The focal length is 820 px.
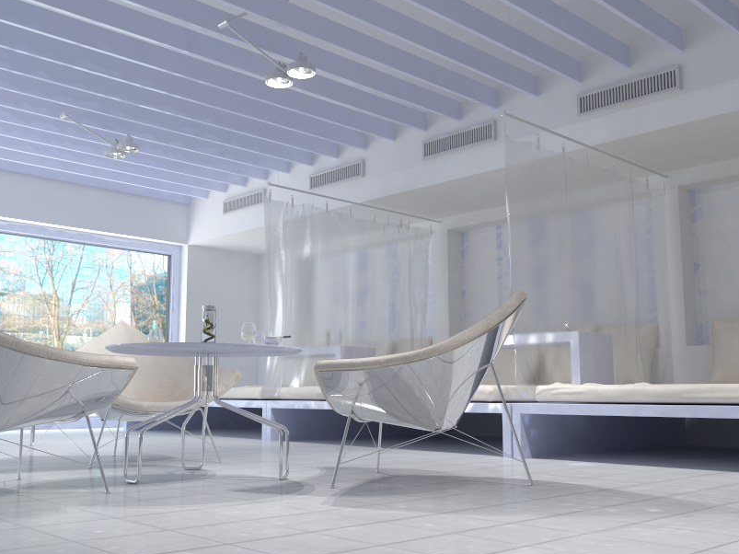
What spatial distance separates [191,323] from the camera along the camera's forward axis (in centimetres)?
895

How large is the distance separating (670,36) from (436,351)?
10.3ft

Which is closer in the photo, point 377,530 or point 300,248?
point 377,530

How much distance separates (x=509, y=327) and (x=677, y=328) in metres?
3.28

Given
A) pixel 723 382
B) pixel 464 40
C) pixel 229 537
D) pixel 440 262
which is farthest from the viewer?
pixel 440 262

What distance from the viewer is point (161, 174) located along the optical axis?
8044mm

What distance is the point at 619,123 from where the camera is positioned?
5390 mm

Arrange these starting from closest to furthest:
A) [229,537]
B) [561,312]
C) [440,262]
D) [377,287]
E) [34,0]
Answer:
[229,537]
[34,0]
[561,312]
[377,287]
[440,262]

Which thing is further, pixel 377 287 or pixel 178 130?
pixel 377 287

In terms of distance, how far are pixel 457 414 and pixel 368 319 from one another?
3.78m

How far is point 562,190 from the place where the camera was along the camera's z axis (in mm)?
5145

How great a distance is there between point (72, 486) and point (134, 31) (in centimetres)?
288

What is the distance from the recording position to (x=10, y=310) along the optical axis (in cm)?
931

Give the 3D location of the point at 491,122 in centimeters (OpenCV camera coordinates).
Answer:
(91, -115, 612)

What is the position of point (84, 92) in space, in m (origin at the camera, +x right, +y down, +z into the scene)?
(-2.13, -1.38, 6.04)

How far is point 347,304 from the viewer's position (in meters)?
6.73

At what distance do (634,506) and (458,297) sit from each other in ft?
16.9

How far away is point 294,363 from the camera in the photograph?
634 centimetres

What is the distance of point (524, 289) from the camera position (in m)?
4.76

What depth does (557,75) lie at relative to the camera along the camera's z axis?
5.78m

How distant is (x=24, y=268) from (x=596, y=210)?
6881 mm

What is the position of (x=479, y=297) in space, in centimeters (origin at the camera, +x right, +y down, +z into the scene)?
(102, 19, 757)
